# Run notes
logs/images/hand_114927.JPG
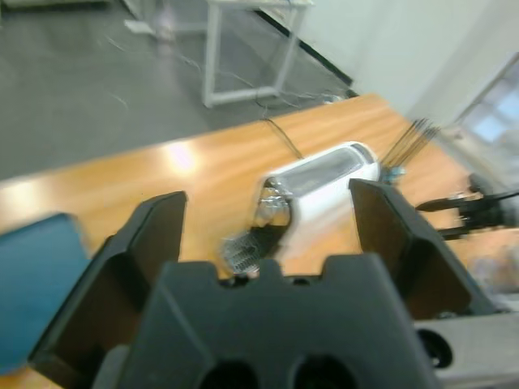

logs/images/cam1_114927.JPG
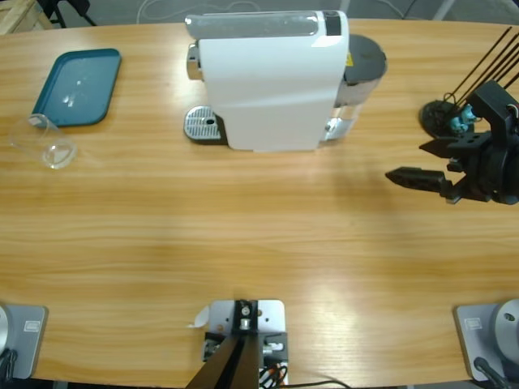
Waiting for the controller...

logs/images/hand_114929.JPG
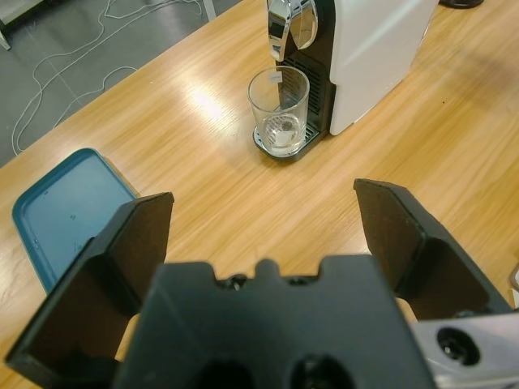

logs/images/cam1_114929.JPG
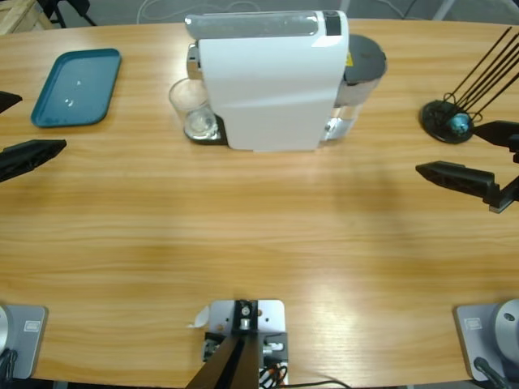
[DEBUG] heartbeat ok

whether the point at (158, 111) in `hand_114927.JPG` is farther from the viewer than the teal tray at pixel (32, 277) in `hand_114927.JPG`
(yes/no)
Yes.
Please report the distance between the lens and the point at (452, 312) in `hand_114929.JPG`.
68 mm.
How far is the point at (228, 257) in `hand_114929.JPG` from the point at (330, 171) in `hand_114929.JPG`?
188 mm.
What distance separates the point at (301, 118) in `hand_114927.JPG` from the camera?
814 mm.
